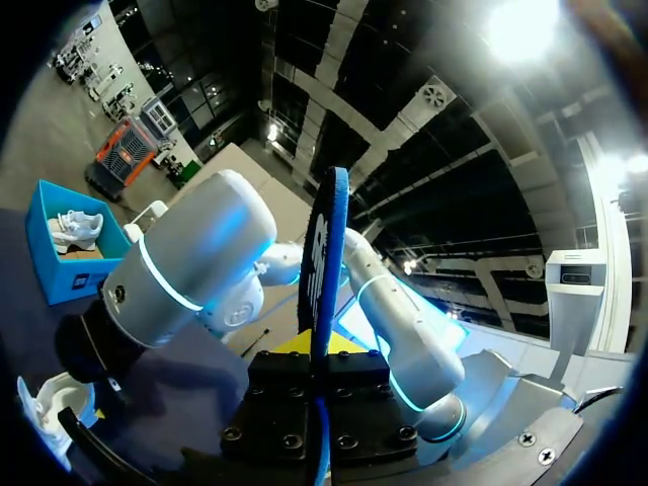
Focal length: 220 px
- depth at the spot at pixel (393, 245): 25.3 ft.
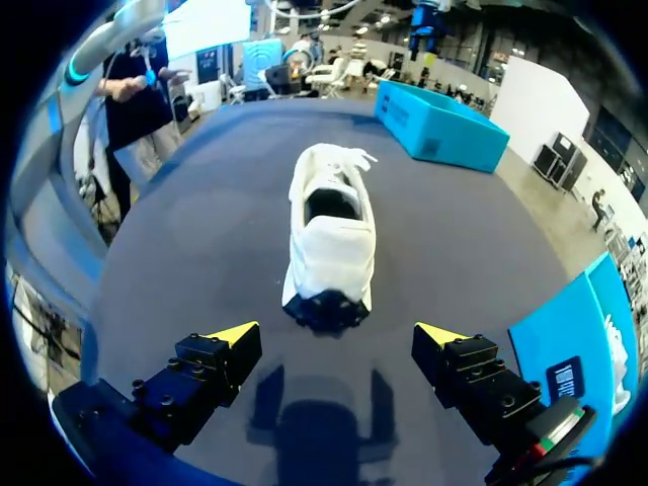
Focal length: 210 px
- depth at the spot at pixel (462, 88): 13.9 ft.
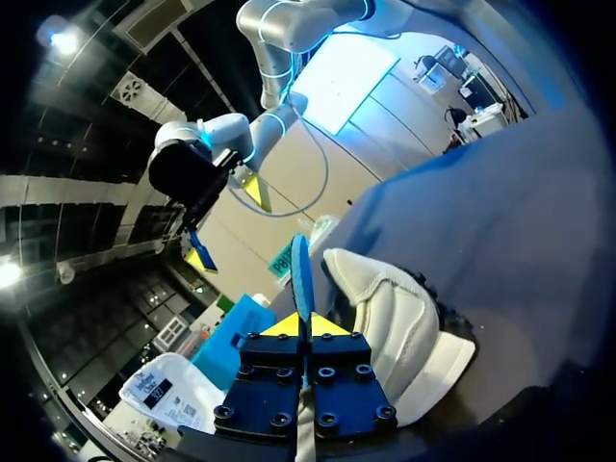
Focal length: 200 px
- depth at the shoe at (389, 323): 0.3 ft.
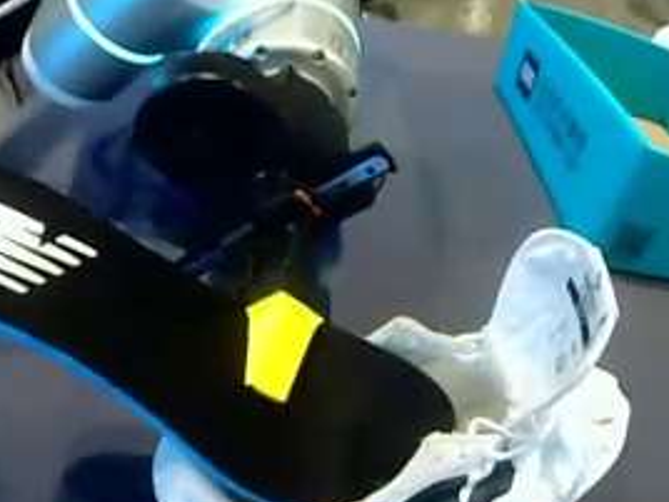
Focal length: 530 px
- depth at the shoe at (502, 430): 0.7 ft.
